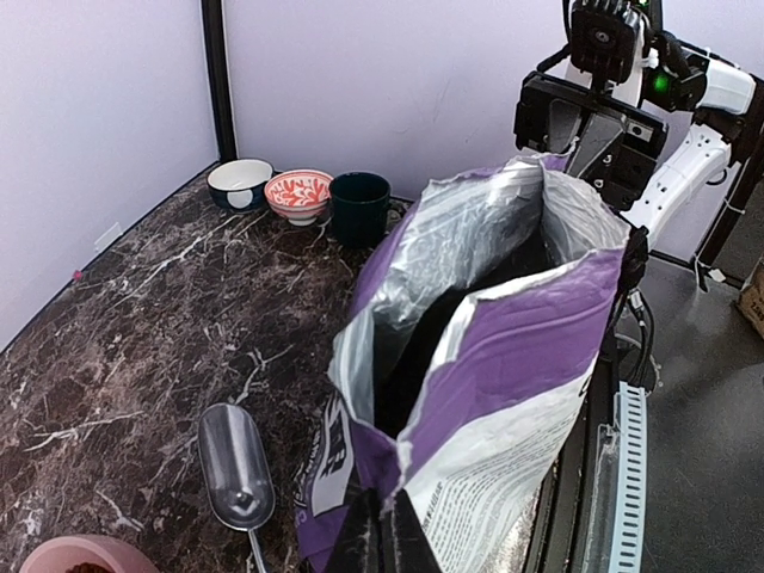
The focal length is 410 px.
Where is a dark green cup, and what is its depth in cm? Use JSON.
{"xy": [359, 209], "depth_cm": 55.8}
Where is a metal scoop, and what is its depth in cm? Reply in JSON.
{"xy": [235, 467], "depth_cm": 32.4}
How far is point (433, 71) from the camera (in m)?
0.610
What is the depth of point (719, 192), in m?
0.523
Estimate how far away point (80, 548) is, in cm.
24.1
